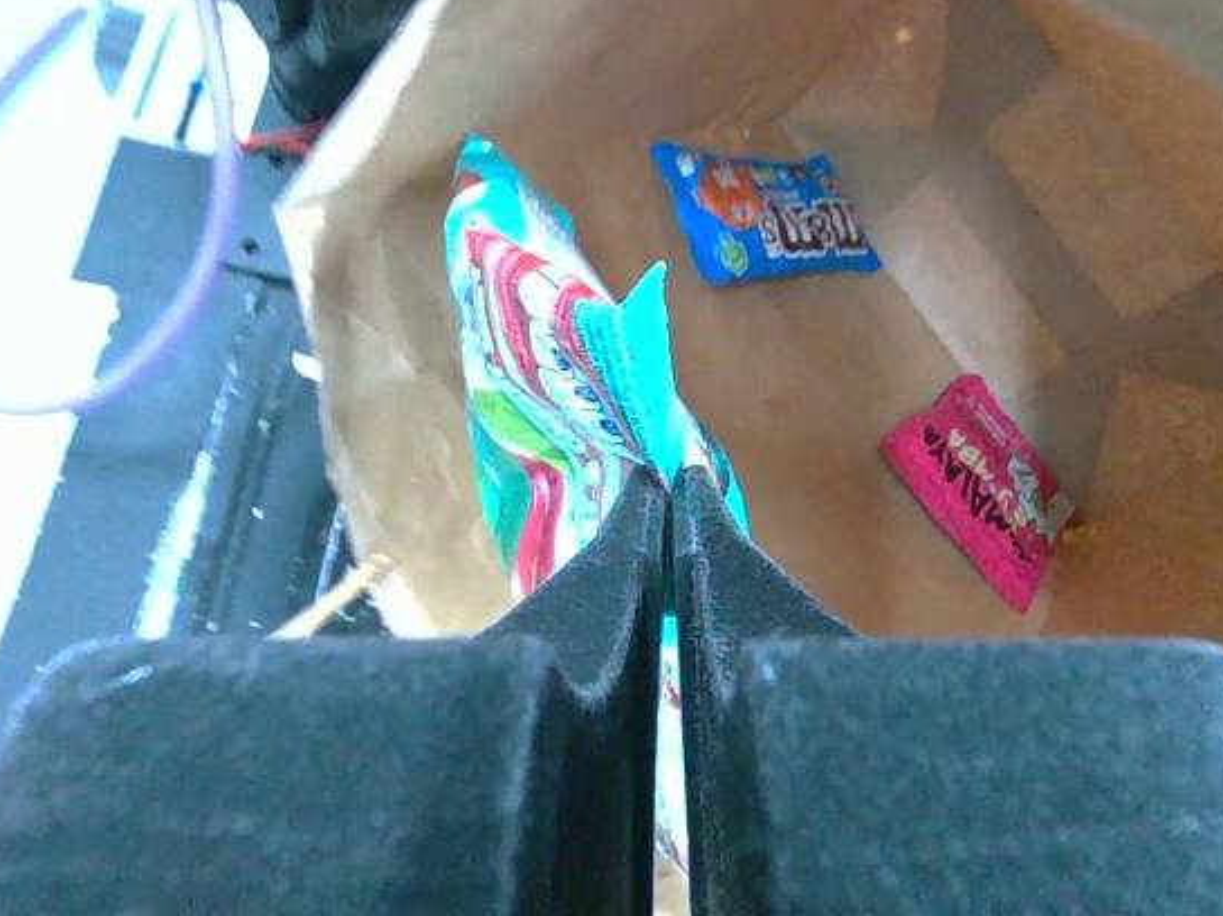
Operator: If someone accidentally deleted half the image and the part of the paper bag located at (1102, 151) vanished, which half went, right or left?
a: right
b: left
Robot: a: right
Operator: Is the strip of image to the left of the paper bag located at (1102, 151) narrower than the strip to its right?
a: no
b: yes
Robot: a: no
